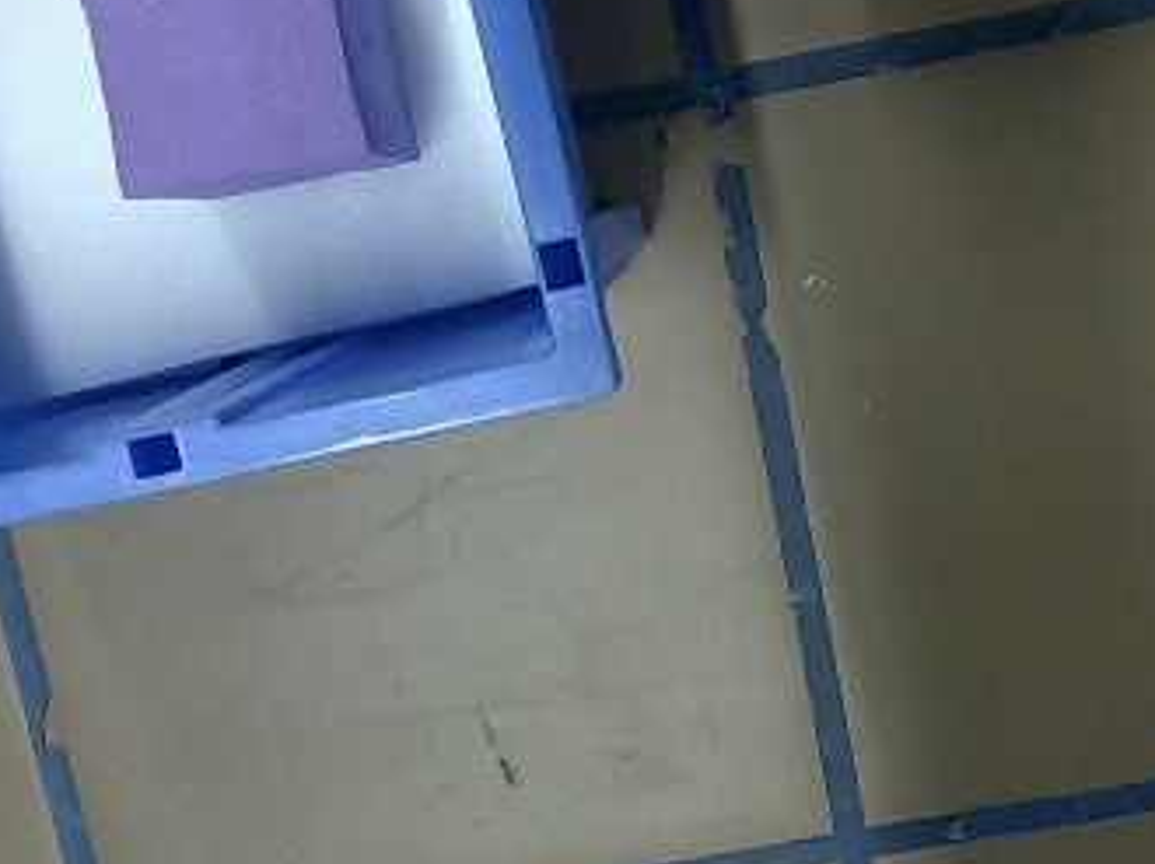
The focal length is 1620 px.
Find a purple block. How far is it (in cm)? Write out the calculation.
Location: (243, 40)
Opposite edges: (103, 82), (388, 28)
Size in pixels = √((388 - 103)² + (82 - 28)²) = 290 px
Real size ≈ 7.3 cm
Depth = focal length · real size / size in pixels = 1620 · 7.3 / 290 = 40.8 cm
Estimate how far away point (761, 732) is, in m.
0.505
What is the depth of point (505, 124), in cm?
35.8
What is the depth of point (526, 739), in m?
0.507
